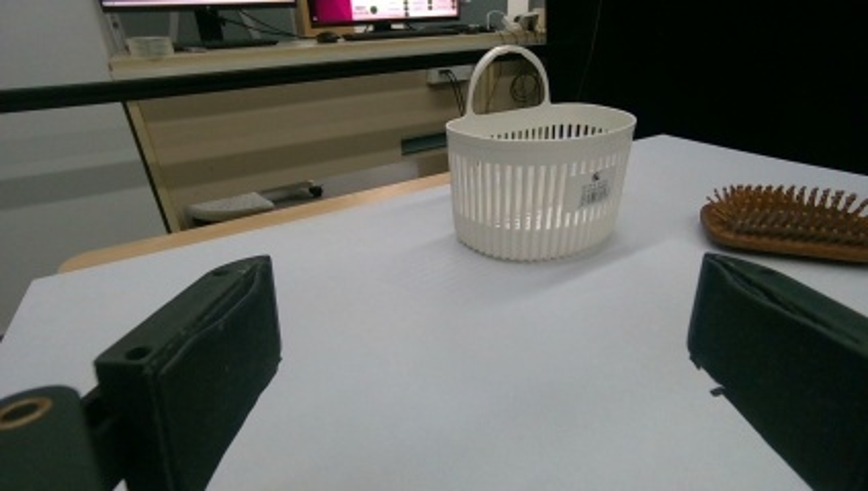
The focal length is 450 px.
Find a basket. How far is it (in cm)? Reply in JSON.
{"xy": [543, 179], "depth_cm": 32.2}
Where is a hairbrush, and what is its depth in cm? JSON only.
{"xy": [789, 217], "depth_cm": 36.1}
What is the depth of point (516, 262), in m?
0.363
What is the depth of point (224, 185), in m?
1.405
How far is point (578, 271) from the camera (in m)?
0.345
